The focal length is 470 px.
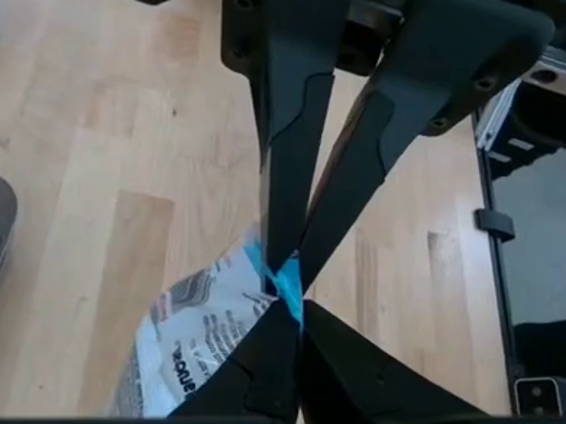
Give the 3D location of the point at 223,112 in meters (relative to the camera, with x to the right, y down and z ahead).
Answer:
(-0.061, -0.100, 0.475)

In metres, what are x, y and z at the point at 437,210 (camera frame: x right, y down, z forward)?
(0.176, -0.001, 0.554)

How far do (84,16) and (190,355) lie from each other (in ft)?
1.461

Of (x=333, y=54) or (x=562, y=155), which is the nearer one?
(x=333, y=54)

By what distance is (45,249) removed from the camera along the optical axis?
0.350 m

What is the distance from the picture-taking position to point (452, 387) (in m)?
0.469

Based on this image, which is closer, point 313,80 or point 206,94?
point 313,80

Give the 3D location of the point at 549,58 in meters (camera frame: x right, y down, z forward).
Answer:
(0.069, -0.040, 0.129)

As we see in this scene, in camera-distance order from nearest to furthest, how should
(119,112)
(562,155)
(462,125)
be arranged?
(119,112) < (462,125) < (562,155)

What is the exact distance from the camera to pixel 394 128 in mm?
111

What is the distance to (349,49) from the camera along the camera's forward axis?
0.474 feet

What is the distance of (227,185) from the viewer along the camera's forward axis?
44.4cm

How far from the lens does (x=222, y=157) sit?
454 mm

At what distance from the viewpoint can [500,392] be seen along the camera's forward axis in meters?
0.492

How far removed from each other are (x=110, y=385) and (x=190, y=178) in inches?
7.52

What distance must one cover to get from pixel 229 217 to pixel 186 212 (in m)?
0.041

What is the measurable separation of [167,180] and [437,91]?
1.109 ft

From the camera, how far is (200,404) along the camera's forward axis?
2.34 inches

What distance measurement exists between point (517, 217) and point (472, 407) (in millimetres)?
2170

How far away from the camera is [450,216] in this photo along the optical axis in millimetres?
560

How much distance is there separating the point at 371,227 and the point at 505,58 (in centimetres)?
39.6

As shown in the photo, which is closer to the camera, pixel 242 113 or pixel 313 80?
pixel 313 80

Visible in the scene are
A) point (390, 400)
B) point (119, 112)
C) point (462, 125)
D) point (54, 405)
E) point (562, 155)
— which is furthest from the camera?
point (562, 155)
